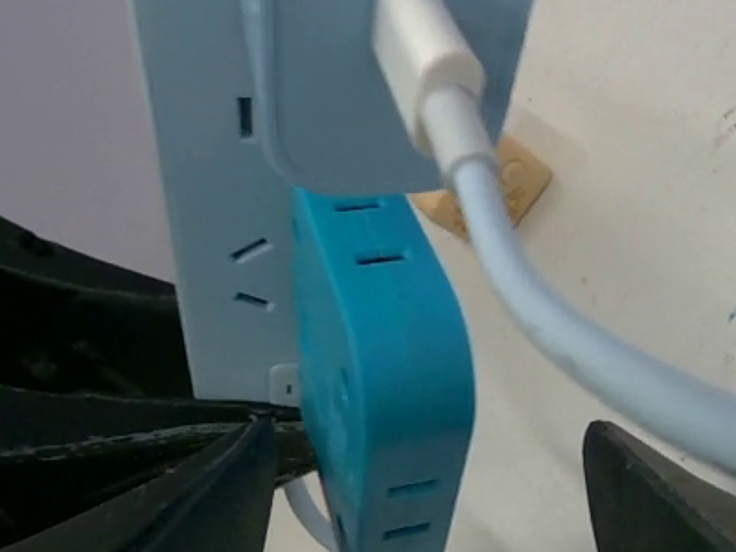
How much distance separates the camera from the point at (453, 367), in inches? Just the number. 3.7
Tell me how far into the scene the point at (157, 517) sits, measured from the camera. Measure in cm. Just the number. 9.3
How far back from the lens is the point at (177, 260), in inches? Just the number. 5.6
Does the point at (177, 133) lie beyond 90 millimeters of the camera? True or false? true
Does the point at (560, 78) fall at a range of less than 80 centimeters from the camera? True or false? true
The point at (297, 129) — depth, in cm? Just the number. 10.2
